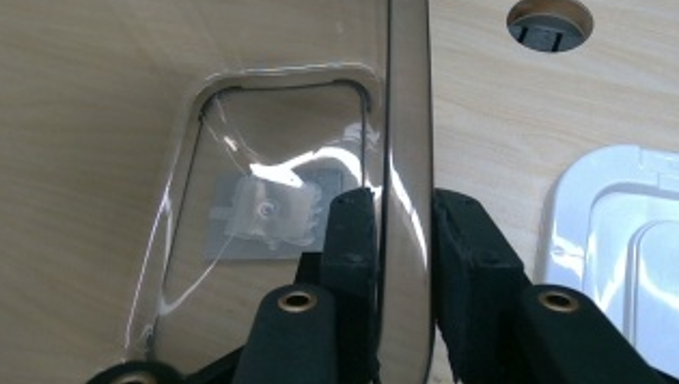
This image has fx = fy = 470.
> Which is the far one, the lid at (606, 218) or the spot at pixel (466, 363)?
the lid at (606, 218)
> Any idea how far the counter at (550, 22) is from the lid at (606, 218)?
0.148 m
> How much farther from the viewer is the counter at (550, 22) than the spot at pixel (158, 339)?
0.065 m
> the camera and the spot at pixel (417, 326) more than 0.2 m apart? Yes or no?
no
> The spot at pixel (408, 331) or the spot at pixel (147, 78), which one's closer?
the spot at pixel (408, 331)
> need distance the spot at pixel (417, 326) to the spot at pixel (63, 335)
0.226 m
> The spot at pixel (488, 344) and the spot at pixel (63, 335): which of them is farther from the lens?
the spot at pixel (63, 335)
